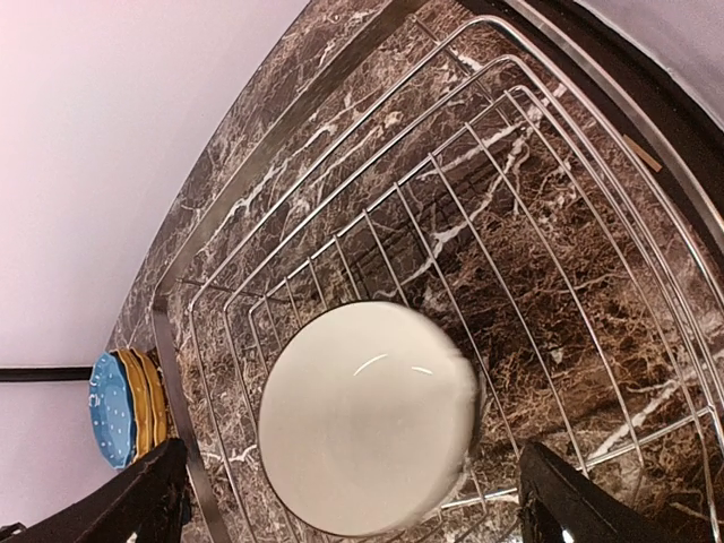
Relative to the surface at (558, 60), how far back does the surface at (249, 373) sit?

18.0 cm.

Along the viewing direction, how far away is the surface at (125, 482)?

6.6 cm.

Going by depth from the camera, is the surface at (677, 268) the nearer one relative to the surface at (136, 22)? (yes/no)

Yes.

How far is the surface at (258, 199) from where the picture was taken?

38.2 cm.

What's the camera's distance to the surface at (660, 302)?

15.5 cm.

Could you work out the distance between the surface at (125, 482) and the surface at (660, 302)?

22.8 cm.

